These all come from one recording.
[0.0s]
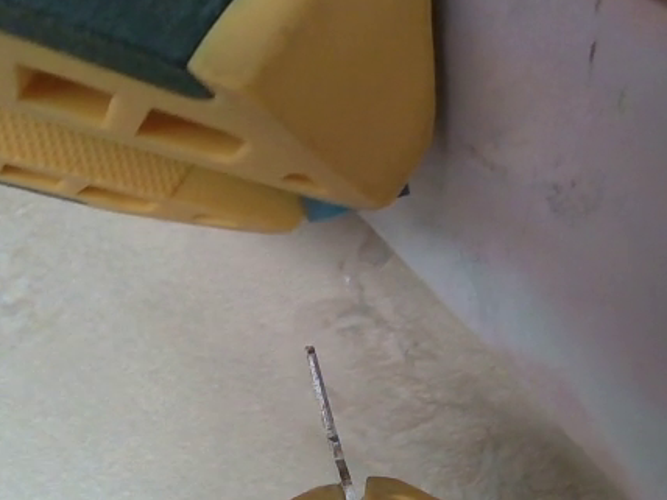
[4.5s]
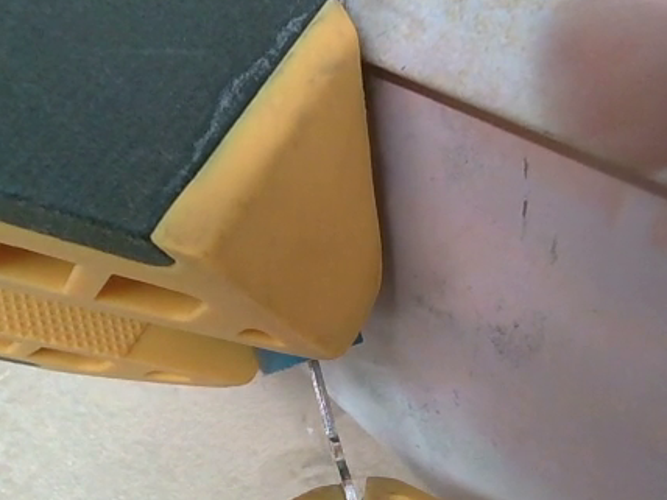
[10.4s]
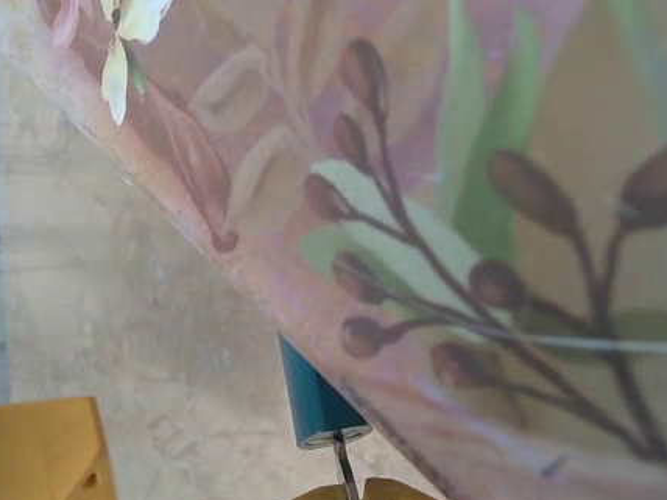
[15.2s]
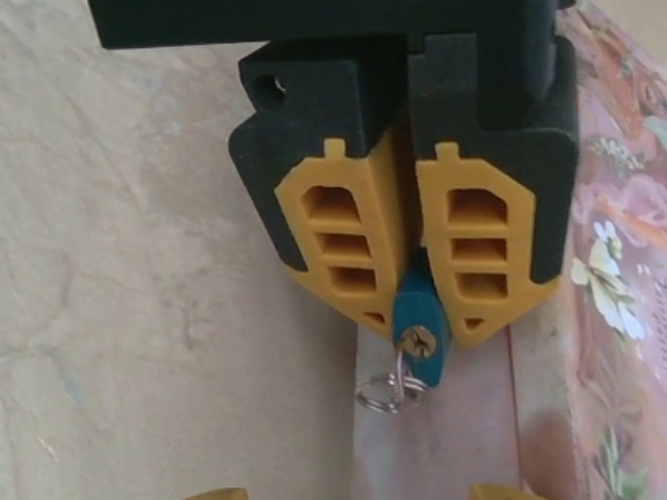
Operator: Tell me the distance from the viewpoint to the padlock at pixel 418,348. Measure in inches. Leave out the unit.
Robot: 5.3
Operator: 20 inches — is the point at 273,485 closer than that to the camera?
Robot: Yes
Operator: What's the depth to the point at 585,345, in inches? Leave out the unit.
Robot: 5.7
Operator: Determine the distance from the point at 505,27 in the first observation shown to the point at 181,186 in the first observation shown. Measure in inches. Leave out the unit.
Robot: 1.8
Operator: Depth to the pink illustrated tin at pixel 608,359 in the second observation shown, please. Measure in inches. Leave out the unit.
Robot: 2.3
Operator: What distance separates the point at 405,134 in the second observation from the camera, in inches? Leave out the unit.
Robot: 3.0
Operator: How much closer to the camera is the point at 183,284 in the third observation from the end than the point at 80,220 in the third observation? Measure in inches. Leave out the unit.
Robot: 11.9
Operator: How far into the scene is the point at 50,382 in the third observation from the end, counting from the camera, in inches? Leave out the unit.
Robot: 7.7
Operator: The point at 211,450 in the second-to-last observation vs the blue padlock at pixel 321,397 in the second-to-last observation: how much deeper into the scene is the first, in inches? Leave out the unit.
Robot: 6.2
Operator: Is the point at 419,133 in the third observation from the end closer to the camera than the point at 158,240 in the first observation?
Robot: Yes
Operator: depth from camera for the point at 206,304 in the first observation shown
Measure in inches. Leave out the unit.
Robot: 6.7
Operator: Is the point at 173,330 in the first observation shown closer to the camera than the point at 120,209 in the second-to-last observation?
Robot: Yes
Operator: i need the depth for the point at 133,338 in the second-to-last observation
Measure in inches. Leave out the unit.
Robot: 12.1
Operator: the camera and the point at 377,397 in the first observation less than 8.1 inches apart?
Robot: Yes
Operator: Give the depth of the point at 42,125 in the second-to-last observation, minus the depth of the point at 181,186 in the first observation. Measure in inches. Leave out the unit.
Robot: 12.7
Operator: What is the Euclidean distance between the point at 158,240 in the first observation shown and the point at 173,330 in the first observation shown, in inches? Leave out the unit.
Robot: 1.2
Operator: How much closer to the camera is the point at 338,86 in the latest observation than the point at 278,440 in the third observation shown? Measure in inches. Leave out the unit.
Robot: 4.2
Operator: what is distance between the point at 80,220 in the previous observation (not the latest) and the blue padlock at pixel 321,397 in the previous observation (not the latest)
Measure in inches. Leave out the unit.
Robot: 12.3
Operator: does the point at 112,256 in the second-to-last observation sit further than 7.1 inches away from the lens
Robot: Yes
